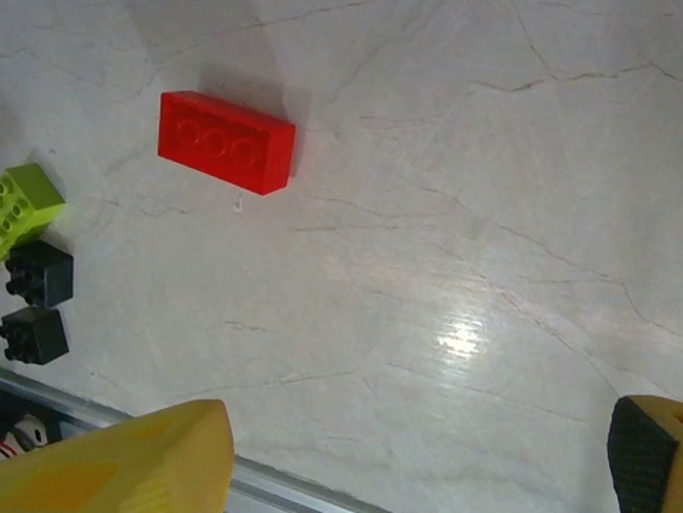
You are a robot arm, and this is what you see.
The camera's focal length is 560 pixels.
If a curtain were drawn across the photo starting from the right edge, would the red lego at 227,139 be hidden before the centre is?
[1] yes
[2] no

[2]

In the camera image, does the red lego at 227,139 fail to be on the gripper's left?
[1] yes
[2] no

[2]

